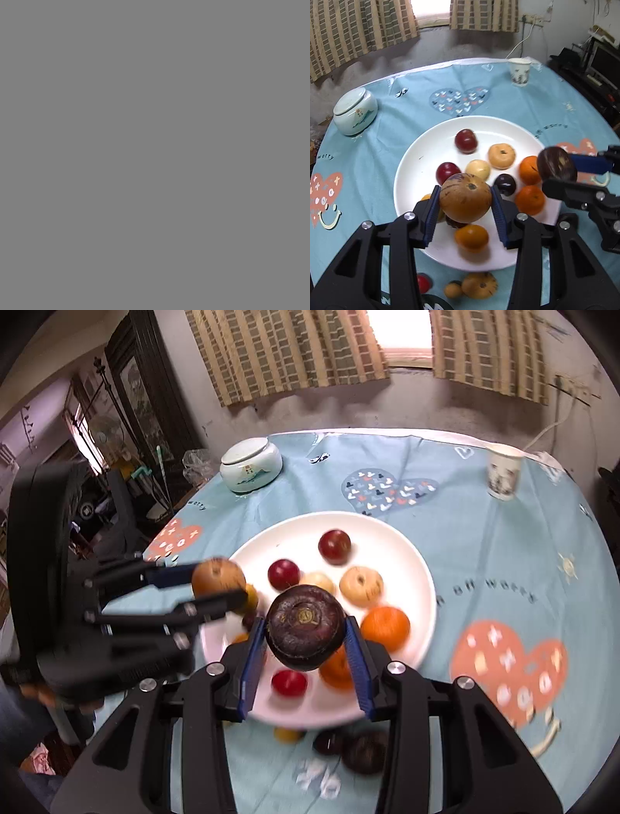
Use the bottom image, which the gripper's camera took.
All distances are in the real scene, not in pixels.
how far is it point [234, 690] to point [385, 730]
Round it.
~17 centimetres
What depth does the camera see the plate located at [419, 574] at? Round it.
~22 centimetres
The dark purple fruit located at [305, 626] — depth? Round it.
~11 centimetres
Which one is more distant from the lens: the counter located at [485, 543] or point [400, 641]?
the counter located at [485, 543]
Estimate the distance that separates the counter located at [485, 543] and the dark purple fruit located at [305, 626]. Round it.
~28 centimetres
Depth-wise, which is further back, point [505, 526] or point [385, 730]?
point [505, 526]
